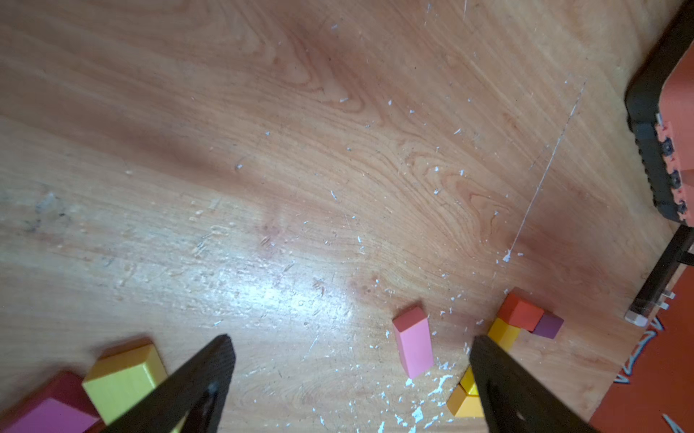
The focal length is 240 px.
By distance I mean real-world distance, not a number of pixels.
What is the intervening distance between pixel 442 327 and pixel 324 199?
0.608 feet

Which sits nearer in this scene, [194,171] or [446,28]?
[194,171]

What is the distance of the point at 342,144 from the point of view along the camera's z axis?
0.160 m

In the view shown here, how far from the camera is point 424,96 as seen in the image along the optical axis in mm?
173

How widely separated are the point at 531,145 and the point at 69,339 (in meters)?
0.358

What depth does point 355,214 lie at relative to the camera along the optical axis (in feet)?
0.582

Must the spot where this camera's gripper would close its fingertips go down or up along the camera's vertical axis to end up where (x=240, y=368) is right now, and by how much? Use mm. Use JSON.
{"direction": "down", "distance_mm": 58}

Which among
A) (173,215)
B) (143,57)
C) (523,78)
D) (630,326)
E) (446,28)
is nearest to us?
(143,57)

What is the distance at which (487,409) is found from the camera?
8.3 centimetres

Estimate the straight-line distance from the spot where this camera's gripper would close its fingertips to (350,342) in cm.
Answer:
12.7

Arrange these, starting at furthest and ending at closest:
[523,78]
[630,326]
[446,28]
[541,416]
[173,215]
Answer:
[630,326]
[523,78]
[446,28]
[173,215]
[541,416]

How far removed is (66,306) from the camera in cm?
12.9

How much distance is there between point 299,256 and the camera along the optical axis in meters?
0.170

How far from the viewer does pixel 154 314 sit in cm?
14.6

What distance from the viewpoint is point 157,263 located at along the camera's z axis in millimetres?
139

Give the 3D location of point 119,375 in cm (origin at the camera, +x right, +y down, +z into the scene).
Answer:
(-12.9, 8.6, 13.5)

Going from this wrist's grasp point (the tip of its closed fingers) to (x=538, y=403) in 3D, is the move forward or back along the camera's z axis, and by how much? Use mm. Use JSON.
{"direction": "back", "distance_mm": 33}

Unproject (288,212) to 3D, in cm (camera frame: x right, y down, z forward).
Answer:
(-4.0, 0.2, 15.9)

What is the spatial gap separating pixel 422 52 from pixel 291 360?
0.762ft

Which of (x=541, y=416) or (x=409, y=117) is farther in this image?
(x=409, y=117)

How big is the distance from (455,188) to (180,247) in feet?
0.665

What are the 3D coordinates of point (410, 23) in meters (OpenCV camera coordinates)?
(0.038, -0.111, 0.155)

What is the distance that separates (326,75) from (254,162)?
6.5 centimetres

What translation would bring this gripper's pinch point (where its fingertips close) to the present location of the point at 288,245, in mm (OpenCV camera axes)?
(-42, -28, 70)

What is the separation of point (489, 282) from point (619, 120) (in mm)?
222

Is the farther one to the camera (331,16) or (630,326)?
(630,326)

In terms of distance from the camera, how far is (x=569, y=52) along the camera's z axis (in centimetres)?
21.3
